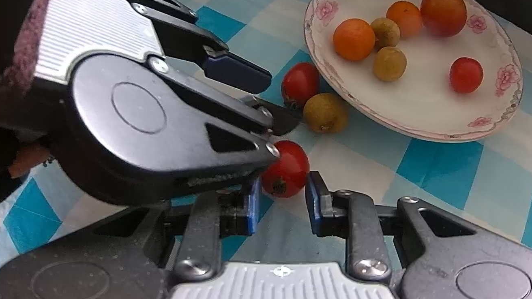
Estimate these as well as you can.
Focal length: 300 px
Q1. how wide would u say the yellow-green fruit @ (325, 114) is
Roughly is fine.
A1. Around 3 cm across.

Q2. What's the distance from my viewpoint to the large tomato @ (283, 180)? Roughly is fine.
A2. About 14 cm.

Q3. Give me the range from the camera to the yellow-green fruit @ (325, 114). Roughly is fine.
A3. Somewhere near 19 cm.

